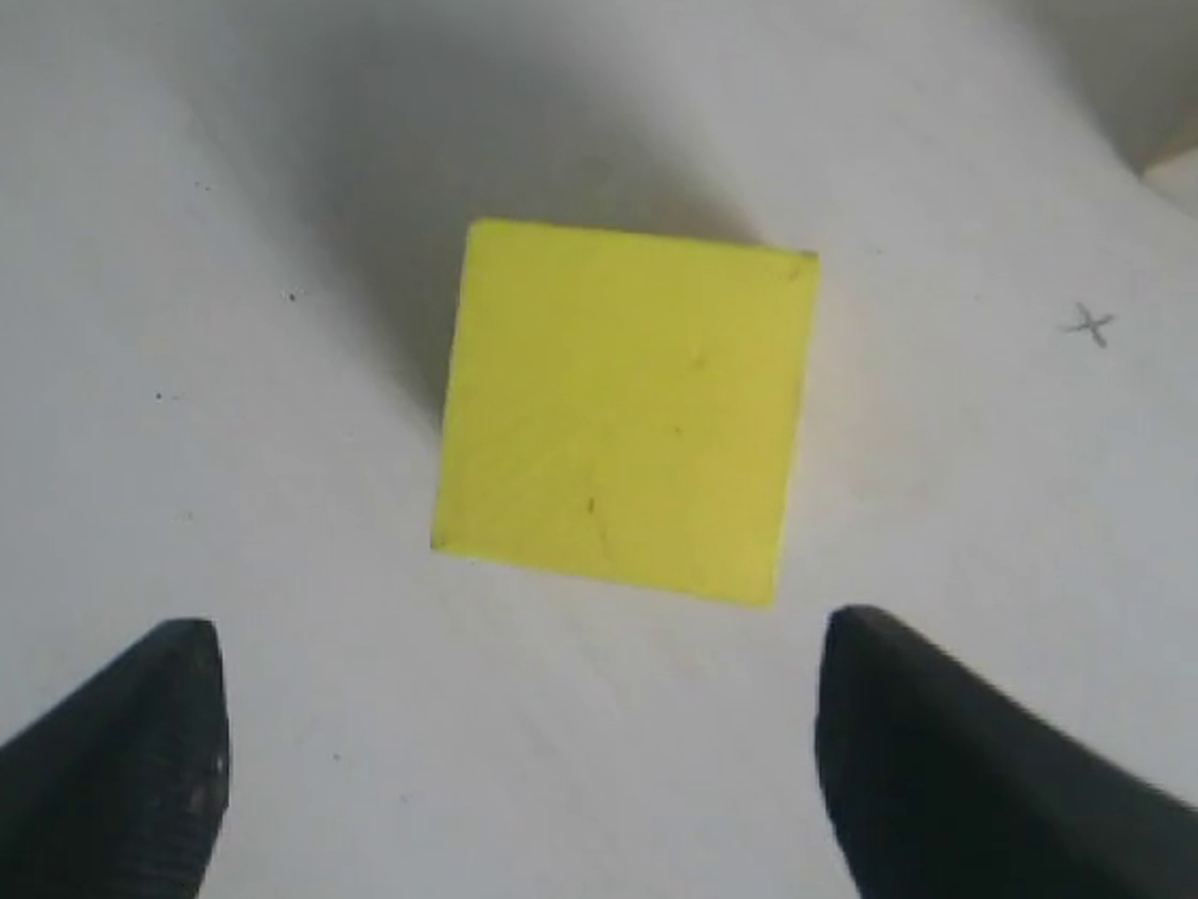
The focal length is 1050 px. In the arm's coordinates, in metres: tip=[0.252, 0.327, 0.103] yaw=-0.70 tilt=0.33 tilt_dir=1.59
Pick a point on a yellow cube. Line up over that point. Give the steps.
Yellow cube: pixel (617, 409)
Going straight down, the gripper lands at: (592, 562)
Error right in the image ≈ 0.003 m
Error up in the image ≈ 0.026 m
Image right, in the arm's axes = (cos(yaw), sin(yaw)) = (cos(-0.70), sin(-0.70)) = (0.765, -0.644)
Image up, in the arm's axes = (-sin(yaw), cos(yaw)) = (0.644, 0.765)
Move = error right × image right + error up × image up = 0.003 × (0.765, -0.644) + 0.026 × (0.644, 0.765) = (0.019, 0.018) m
Goal = tip + move = (0.252, 0.327) + (0.019, 0.018) = (0.271, 0.345) m
Distance to move = √(0.019² + 0.018²) = 0.026 m
Lined up before the move (within 0.02 m)? 0.026 ≥ 0.02, so no
